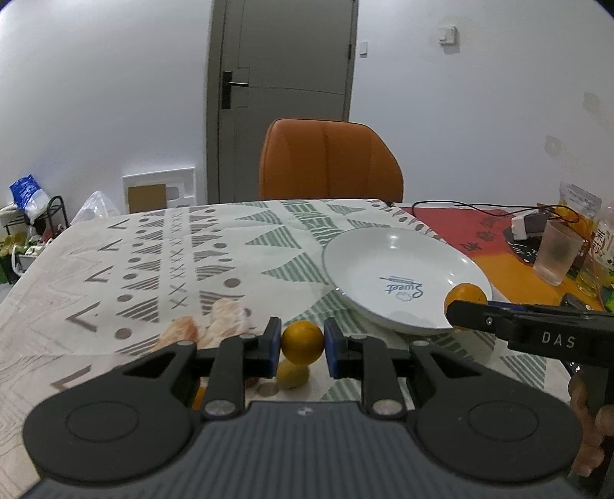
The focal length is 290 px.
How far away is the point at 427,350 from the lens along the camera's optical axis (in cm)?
8.9

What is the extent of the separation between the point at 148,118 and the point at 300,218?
1.41 m

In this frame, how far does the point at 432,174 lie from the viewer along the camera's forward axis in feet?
3.65

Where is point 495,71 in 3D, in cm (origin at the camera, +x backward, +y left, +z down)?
(-66.0, -65.5, -63.3)

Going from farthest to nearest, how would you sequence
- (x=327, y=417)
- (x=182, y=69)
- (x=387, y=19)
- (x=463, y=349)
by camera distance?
1. (x=182, y=69)
2. (x=387, y=19)
3. (x=463, y=349)
4. (x=327, y=417)

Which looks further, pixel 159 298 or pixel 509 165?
pixel 509 165

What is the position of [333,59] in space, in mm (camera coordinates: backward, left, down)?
(-1468, -179, -1227)

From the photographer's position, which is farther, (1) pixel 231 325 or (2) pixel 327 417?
(1) pixel 231 325

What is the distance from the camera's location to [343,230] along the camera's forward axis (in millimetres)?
462

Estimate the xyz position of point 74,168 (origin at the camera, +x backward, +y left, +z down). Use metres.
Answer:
(-1.259, 1.406, -0.538)

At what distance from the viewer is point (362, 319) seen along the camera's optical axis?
28.4 cm

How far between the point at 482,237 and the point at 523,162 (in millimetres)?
434

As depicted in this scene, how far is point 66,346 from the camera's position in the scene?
0.20 meters

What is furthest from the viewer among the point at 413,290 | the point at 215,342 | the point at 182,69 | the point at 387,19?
the point at 182,69

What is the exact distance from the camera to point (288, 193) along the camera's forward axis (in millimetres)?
745

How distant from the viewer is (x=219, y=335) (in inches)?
9.20

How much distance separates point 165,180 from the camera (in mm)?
1502

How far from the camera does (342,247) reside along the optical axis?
35.3 cm

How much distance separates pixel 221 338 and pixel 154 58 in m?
1.68

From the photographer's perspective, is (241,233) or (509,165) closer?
(241,233)

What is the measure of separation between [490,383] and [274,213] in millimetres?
462

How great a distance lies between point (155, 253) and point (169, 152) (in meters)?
1.38

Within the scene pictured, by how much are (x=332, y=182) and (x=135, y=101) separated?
1.29m
